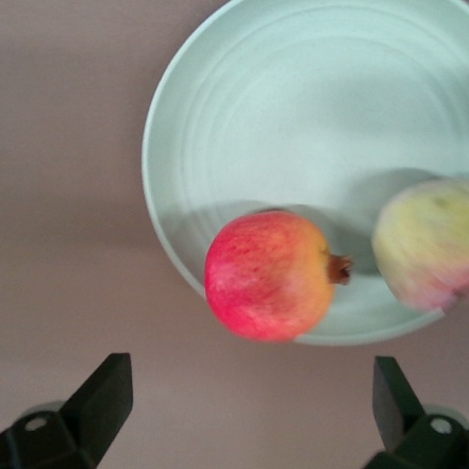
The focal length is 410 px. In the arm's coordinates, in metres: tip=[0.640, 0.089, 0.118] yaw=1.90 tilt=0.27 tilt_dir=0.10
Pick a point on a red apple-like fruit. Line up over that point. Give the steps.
Red apple-like fruit: at (267, 288)
Spot straight below the gripper: (268, 286)
Error right in the image ≈ -0.001 m
Error up in the image ≈ -0.002 m
Image right, in the arm's axes = (cos(yaw), sin(yaw)) = (cos(1.90), sin(1.90)) = (-0.323, 0.946)
Image up, in the arm's axes = (-sin(yaw), cos(yaw)) = (-0.946, -0.323)
Move = error right · image right + error up · image up = -0.001 · (-0.323, 0.946) + (-0.002) · (-0.946, -0.323) = (0.002, 0.000) m
Goal = tip + move = (0.640, 0.089) + (0.002, 0.000) = (0.642, 0.089) m
Length of the move = √(0.002² + 0.000²) = 0.002 m
Already lined up (within 0.02 m)? 0.002 < 0.02, so yes
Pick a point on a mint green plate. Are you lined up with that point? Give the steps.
Mint green plate: at (339, 86)
Spot straight below the gripper: (268, 286)
Error right in the image ≈ 0.038 m
Error up in the image ≈ 0.097 m
Image right, in the arm's axes = (cos(yaw), sin(yaw)) = (cos(1.90), sin(1.90)) = (-0.323, 0.946)
Image up, in the arm's axes = (-sin(yaw), cos(yaw)) = (-0.946, -0.323)
Move = error right · image right + error up · image up = 0.038 · (-0.323, 0.946) + 0.097 · (-0.946, -0.323) = (-0.104, 0.005) m
Goal = tip + move = (0.640, 0.089) + (-0.104, 0.005) = (0.536, 0.094) m
Length of the move = √((-0.104)² + 0.005²) = 0.104 m
Lined up (within 0.02 m)? 0.104 ≥ 0.02, so no
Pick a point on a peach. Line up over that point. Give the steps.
Peach: at (451, 245)
Spot straight below the gripper: (268, 286)
Error right in the image ≈ 0.091 m
Error up in the image ≈ 0.026 m
Image right, in the arm's axes = (cos(yaw), sin(yaw)) = (cos(1.90), sin(1.90)) = (-0.323, 0.946)
Image up, in the arm's axes = (-sin(yaw), cos(yaw)) = (-0.946, -0.323)
Move = error right · image right + error up · image up = 0.091 · (-0.323, 0.946) + 0.026 · (-0.946, -0.323) = (-0.054, 0.078) m
Goal = tip + move = (0.640, 0.089) + (-0.054, 0.078) = (0.586, 0.167) m
Length of the move = √((-0.054)² + 0.078²) = 0.095 m
Already lined up (within 0.02 m)? 0.095 ≥ 0.02, so no
